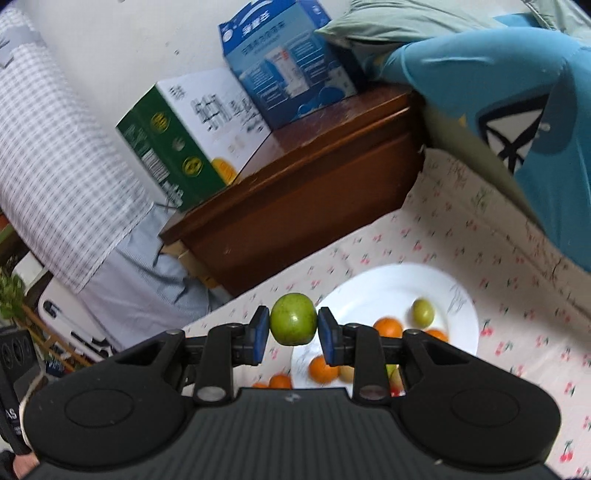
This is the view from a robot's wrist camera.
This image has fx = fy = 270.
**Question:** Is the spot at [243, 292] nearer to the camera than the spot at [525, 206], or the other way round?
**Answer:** That's the spot at [525, 206].

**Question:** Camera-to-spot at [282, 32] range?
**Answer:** 42.6 centimetres or so.

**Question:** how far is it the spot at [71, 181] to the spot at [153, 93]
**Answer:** About 40.3 centimetres.

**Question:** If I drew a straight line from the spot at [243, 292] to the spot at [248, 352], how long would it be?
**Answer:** I get 46.1 centimetres.

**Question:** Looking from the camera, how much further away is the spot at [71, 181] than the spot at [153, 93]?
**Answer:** It's 19.3 centimetres deeper.

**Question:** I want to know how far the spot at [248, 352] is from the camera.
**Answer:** It's roughly 9.6 centimetres from the lens.

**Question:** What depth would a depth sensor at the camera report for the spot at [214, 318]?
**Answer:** 46.6 centimetres from the camera.

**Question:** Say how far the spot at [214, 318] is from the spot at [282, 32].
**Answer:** Estimated: 57.1 centimetres.

